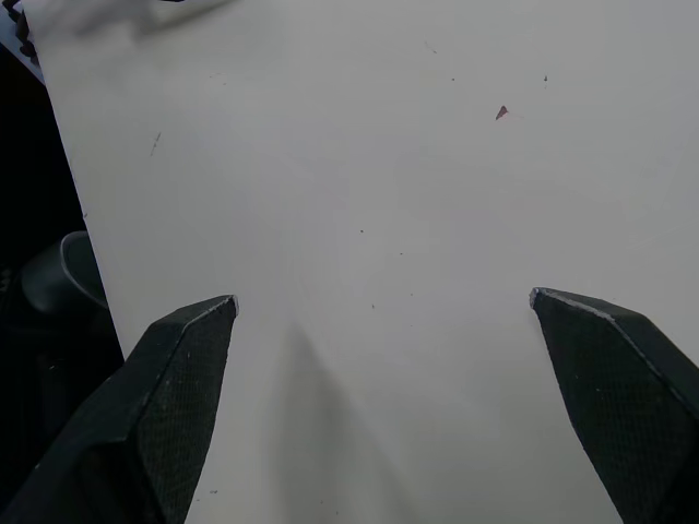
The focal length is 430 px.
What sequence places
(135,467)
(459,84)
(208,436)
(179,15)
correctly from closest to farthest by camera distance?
(135,467)
(208,436)
(459,84)
(179,15)

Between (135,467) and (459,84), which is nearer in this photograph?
(135,467)

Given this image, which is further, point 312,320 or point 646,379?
point 312,320

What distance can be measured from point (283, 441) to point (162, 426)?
2.86 inches

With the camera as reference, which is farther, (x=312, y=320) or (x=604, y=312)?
(x=312, y=320)

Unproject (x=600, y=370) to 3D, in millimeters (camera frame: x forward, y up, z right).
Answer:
(76, -20, 44)

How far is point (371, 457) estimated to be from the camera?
12.2 centimetres

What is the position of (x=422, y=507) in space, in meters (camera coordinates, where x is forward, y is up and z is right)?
(0.113, -0.066, 0.019)

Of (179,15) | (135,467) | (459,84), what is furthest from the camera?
(179,15)

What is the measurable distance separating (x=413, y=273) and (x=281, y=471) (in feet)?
0.241

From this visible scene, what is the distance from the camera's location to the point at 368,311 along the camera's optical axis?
14.0 centimetres

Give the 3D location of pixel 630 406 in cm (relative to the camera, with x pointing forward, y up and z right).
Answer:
(6.7, -2.3, 4.4)

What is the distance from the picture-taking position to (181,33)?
9.53 inches

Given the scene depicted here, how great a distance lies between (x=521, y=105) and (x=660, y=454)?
0.136 metres

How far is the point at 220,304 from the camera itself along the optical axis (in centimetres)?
9.3

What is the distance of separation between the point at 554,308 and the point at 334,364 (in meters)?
0.069

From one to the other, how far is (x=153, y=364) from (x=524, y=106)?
0.511 feet

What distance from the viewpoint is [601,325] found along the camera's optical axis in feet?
0.246

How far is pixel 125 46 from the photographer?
0.825ft

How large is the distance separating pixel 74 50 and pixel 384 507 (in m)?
0.308

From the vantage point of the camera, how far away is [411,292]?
0.457 feet

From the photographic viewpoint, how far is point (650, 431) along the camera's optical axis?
0.205ft

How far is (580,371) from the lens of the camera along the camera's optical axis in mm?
82
